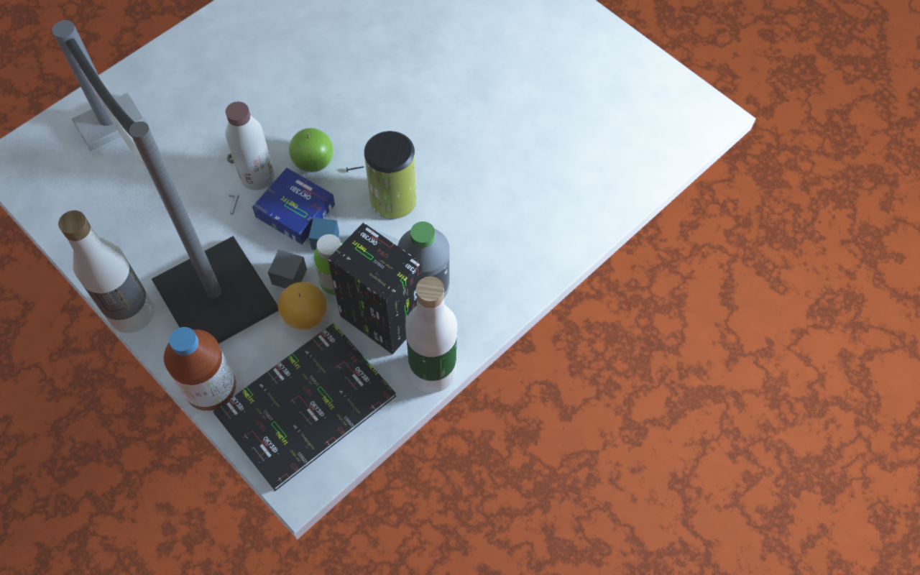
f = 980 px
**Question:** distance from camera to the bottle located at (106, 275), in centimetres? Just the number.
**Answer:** 116

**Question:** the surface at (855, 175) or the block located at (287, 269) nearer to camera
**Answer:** block located at (287, 269)

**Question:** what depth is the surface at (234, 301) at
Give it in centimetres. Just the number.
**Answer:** 129

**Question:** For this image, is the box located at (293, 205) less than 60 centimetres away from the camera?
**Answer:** no

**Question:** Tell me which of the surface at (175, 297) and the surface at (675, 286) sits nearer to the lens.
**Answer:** surface at (175, 297)

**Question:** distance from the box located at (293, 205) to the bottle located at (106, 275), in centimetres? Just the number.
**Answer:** 28

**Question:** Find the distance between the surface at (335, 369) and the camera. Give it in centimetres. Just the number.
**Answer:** 125

